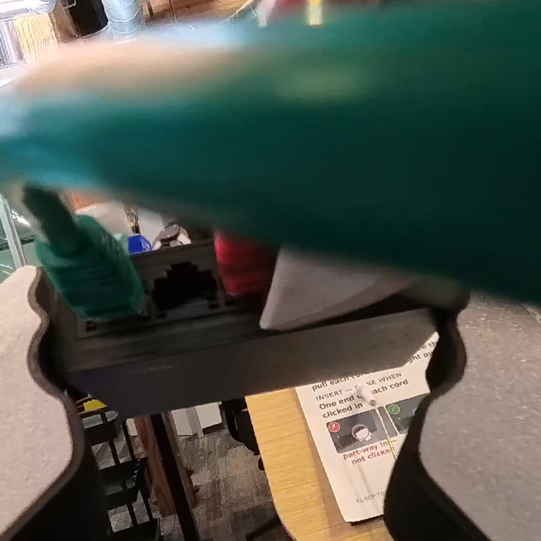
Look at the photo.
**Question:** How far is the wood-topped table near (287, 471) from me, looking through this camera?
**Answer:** Around 12.3 inches.

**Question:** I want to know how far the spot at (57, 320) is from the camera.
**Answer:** Around 3.9 inches.

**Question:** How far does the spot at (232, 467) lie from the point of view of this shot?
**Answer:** Around 118.8 inches.

